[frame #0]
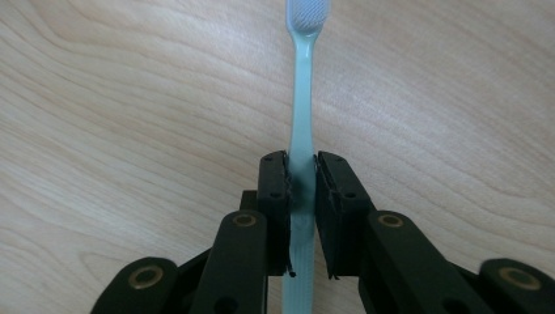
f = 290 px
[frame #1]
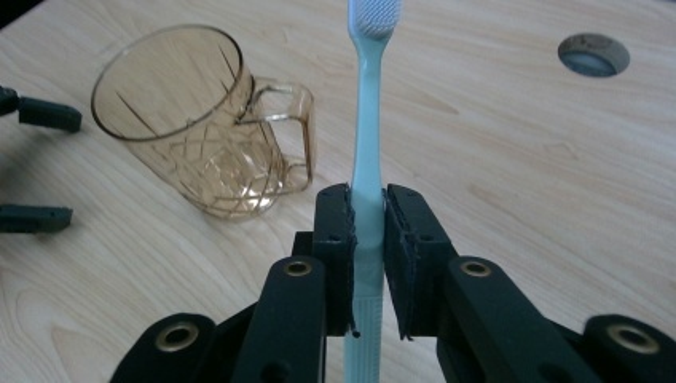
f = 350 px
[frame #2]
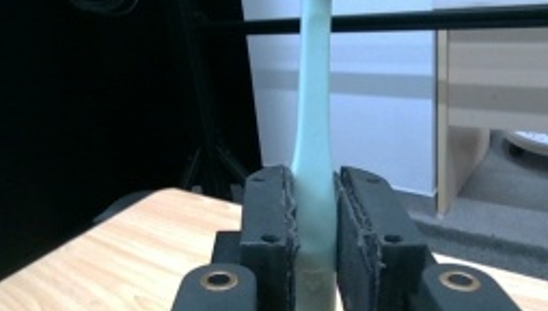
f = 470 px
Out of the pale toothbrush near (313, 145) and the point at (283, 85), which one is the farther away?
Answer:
the point at (283, 85)
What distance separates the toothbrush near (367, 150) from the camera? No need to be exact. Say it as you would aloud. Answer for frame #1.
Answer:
ten centimetres
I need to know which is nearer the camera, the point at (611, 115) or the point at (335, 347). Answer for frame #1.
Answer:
the point at (335, 347)
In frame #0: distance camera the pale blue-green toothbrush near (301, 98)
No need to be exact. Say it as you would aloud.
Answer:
ten centimetres
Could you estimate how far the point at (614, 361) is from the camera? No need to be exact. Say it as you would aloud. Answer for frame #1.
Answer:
five centimetres
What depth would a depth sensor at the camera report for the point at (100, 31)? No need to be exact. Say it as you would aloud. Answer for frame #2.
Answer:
one hundred forty-seven centimetres
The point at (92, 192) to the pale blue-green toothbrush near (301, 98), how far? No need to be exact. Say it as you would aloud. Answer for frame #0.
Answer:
eleven centimetres
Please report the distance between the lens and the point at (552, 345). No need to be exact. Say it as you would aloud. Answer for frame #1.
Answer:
five centimetres
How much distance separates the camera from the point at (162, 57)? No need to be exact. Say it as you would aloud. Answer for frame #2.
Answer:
one hundred sixty-six centimetres
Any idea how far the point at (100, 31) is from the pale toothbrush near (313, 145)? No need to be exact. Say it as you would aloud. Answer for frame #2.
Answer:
one hundred fifty-two centimetres
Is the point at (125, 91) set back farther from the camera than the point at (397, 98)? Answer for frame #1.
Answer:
no
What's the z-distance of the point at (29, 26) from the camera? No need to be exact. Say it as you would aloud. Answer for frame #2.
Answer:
one hundred thirty centimetres
